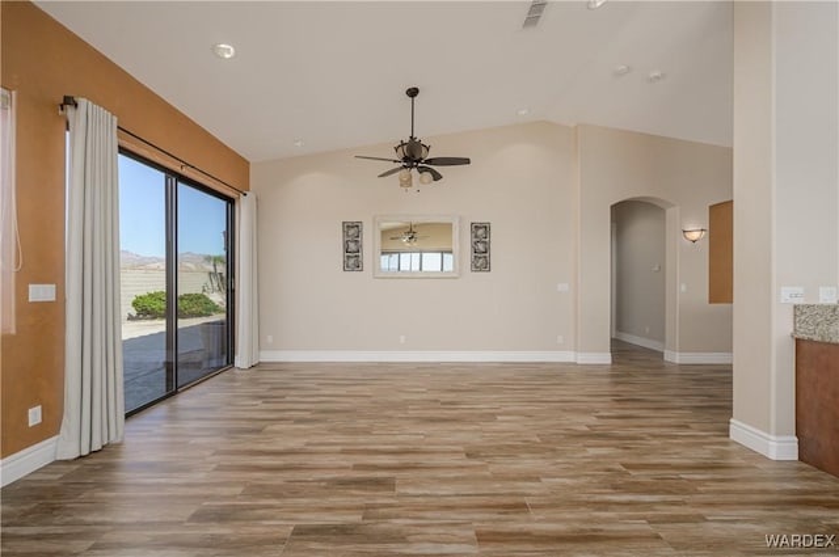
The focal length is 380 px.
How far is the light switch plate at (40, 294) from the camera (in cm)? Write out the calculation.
Edge pixels: (28, 292), (56, 292)
Actual size ≈ 19.8 cm
Apparent size = 56 - 28 = 28 px
Depth = focal length · actual size / apparent size = 380 · 19.8 / 28 = 268.7 cm
